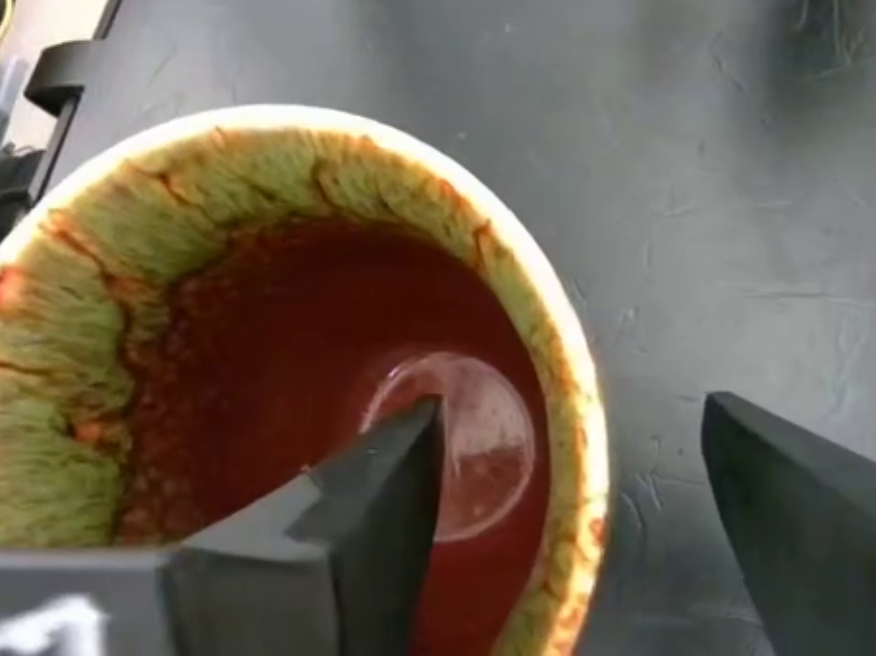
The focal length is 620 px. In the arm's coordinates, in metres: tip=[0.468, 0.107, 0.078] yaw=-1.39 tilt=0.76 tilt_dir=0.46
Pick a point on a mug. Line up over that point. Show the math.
Mug: at (164, 340)
Where the gripper would land: (622, 469)
Error right in the image ~ -0.082 m
Error up in the image ~ 0.017 m
Image right, in the arm's axes = (cos(yaw), sin(yaw)) = (cos(-1.39), sin(-1.39)) = (0.180, -0.984)
Image up, in the arm's axes = (-sin(yaw), cos(yaw)) = (0.984, 0.180)
Move = error right * image right + error up * image up = -0.082 * (0.180, -0.984) + 0.017 * (0.984, 0.180) = (0.002, 0.084) m
Target = tip + move = (0.468, 0.107) + (0.002, 0.084) = (0.470, 0.191) m
Length of the move = sqrt(0.002**2 + 0.084**2) = 0.084 m
Lined up already (within 0.02 m)? 0.084 >= 0.02, so no
